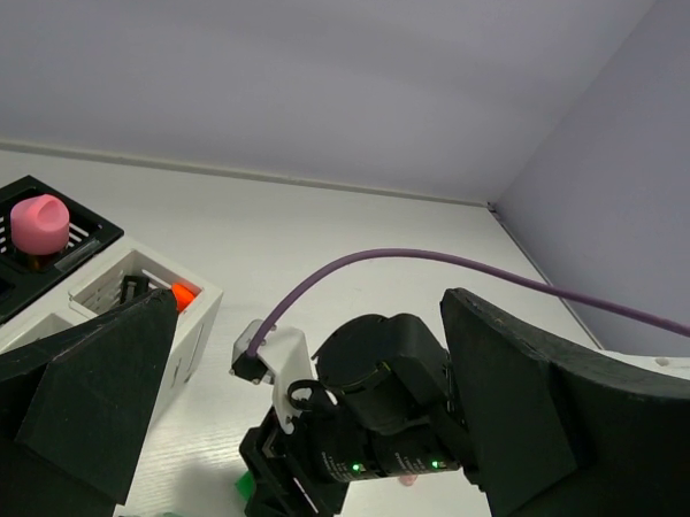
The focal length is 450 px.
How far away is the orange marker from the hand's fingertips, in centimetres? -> About 26.7 cm.
